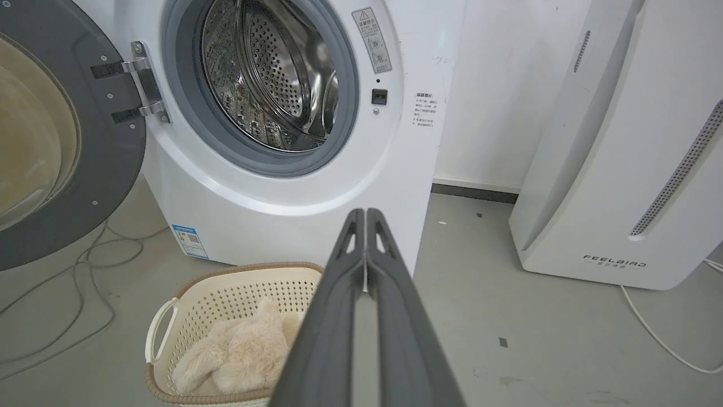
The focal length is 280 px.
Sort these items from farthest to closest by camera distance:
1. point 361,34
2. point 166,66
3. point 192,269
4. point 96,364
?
point 192,269, point 96,364, point 166,66, point 361,34

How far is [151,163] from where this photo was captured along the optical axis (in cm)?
57.3

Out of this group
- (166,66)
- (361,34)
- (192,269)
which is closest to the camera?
(361,34)

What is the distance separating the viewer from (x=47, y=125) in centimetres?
37.6

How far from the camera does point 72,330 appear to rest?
600 mm

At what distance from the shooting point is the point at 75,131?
1.355 feet

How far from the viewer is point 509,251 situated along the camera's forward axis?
2.685ft

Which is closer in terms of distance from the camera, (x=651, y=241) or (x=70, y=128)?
(x=70, y=128)

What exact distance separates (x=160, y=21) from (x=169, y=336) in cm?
51.3

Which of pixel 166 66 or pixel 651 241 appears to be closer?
pixel 166 66

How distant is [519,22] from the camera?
0.698 m

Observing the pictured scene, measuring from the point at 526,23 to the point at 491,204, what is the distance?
22.08 inches

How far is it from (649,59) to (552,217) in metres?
0.345

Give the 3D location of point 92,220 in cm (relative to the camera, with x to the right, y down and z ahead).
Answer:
(-48.6, 3.7, 49.2)

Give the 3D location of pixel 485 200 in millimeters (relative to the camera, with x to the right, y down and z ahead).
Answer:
(463, 1, 1022)

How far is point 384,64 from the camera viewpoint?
1.265 ft

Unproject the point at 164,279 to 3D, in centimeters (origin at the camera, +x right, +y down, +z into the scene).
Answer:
(-51.5, 21.0, 72.2)

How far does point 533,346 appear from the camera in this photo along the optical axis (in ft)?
1.926

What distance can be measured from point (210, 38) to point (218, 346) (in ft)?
1.716

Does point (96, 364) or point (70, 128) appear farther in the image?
point (96, 364)

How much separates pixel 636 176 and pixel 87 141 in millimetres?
971

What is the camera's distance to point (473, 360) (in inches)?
22.35

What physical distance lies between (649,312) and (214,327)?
39.78 inches
